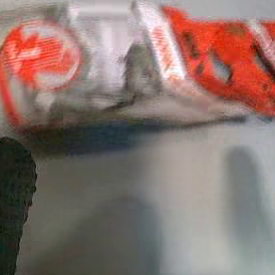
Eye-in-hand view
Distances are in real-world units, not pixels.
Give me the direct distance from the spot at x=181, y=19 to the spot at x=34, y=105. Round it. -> Roughly 8 cm
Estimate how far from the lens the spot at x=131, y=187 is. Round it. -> Roughly 13 cm
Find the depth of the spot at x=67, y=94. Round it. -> Roughly 13 cm
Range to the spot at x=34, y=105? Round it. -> Roughly 13 cm
